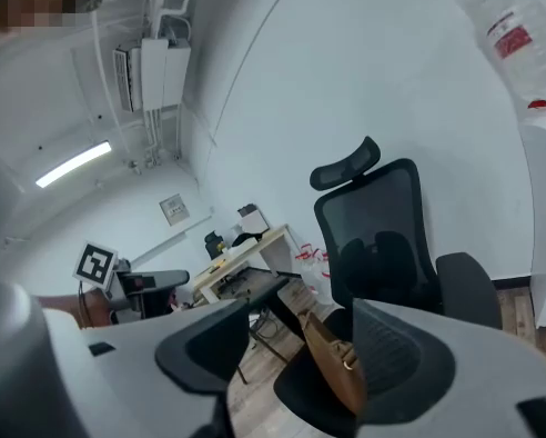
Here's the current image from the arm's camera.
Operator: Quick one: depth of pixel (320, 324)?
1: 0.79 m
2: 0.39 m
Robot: 2
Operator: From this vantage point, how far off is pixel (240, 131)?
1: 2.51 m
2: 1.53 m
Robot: 2
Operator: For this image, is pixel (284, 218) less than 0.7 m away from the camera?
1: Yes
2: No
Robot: 2
